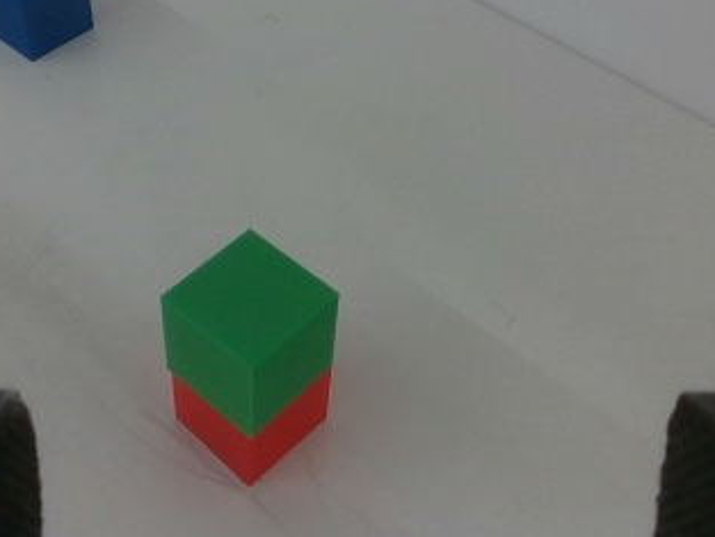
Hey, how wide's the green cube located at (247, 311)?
About 7.1 cm
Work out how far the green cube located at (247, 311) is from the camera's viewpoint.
About 40.4 cm
